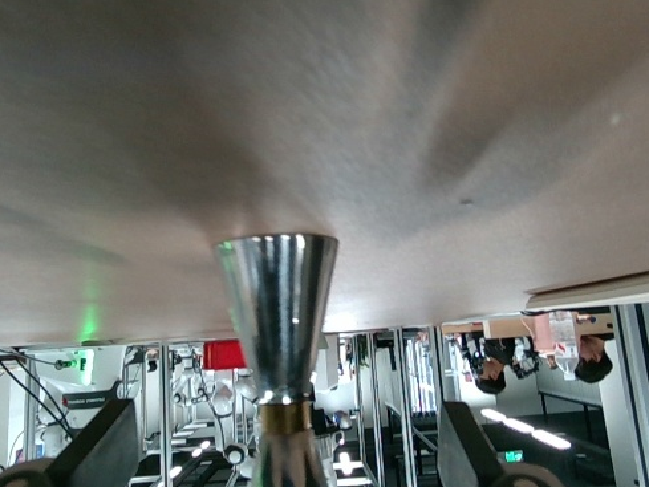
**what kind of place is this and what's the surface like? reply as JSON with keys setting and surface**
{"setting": "indoor robotics lab or workshop", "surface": "plain pale tabletop"}

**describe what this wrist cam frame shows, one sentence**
An upside-down view of a shiny metal double-ended cup with a gold-coloured band standing on a pale surface between the gripper's fingers, with metal frames, robot equipment and people in the background.

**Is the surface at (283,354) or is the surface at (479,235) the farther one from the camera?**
The surface at (479,235)

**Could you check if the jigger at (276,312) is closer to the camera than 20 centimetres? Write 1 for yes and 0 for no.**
1

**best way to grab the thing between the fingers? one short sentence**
Close the fingers gently around its narrow gold-coloured waist and keep it upright relative to the table.

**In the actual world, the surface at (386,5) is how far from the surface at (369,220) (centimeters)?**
9.3 centimetres

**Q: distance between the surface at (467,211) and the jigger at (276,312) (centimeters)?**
6.1 centimetres

